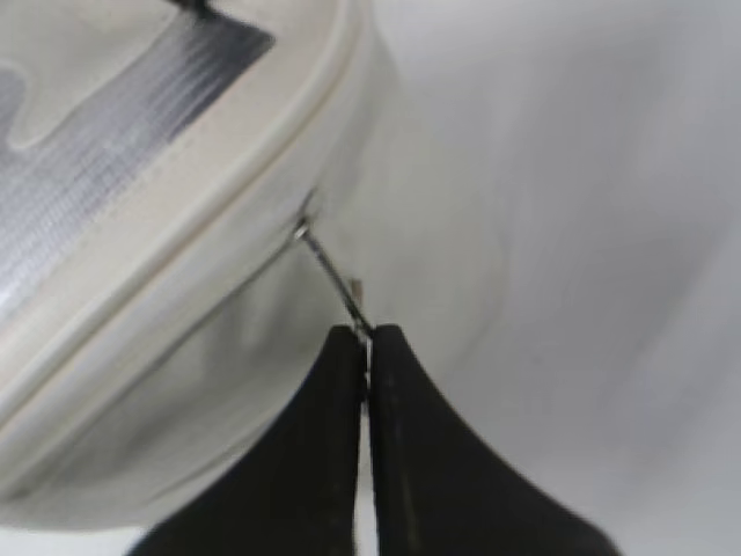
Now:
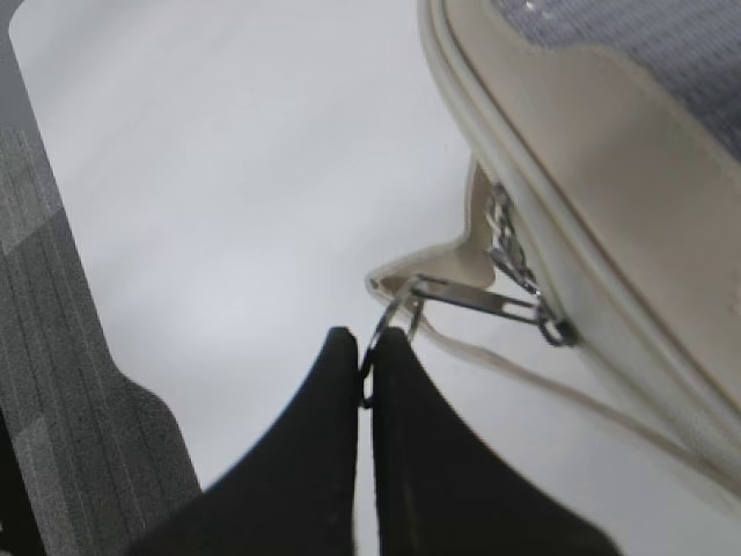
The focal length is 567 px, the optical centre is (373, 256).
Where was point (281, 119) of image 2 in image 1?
out of view
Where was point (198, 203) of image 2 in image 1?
out of view
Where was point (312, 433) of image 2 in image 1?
on the gripper
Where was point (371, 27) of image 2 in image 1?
out of view
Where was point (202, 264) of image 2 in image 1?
out of view
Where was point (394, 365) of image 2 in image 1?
on the gripper
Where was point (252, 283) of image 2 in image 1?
out of view
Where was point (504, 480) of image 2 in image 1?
on the gripper
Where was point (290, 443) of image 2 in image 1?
on the gripper
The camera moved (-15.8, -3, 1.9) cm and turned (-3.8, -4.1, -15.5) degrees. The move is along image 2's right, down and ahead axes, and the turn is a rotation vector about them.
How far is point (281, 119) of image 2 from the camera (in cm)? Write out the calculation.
Match in image 1: out of view, so can't triangulate
Estimated depth ≈ 27.5 cm
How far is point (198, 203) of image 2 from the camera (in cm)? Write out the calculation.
Match in image 1: out of view, so can't triangulate
Estimated depth ≈ 28.1 cm
